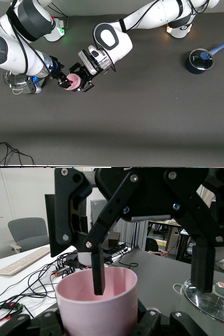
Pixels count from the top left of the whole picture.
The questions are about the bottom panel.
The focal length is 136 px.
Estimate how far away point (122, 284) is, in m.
0.138
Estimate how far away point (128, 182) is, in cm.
10.2
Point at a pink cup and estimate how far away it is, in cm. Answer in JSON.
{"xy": [99, 308], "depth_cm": 8.7}
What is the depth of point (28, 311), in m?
0.578
